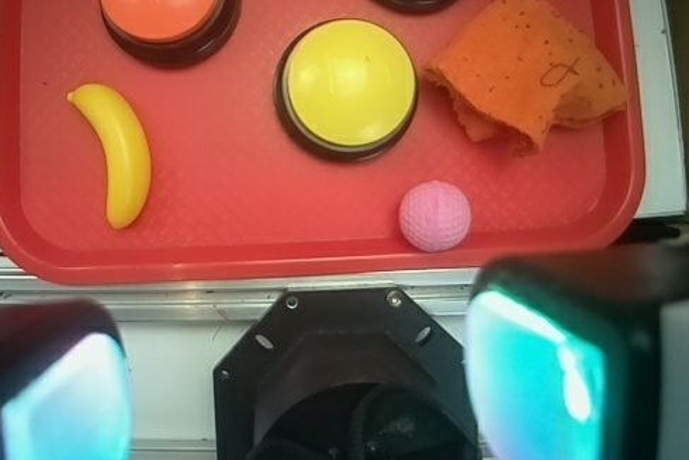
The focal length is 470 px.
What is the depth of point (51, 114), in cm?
28.3
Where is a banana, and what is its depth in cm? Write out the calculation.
Location: (120, 154)
Endpoints: (96, 85), (139, 213)
Size in pixels = √((139 − 96)² + (213 − 85)²) = 135 px
Physical size ≈ 8.0 cm
Depth = focal length × physical size / size in pixels = 470 × 8.0 / 135 = 27.9 cm
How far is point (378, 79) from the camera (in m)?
0.255
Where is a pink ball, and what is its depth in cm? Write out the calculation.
Location: (435, 215)
Endpoints: (400, 222), (470, 210)
Size in pixels = √((470 − 400)² + (222 − 210)²) = 71 px
Physical size ≈ 4.1 cm
Depth = focal length × physical size / size in pixels = 470 × 4.1 / 71 = 27.1 cm
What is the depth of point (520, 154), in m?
0.261
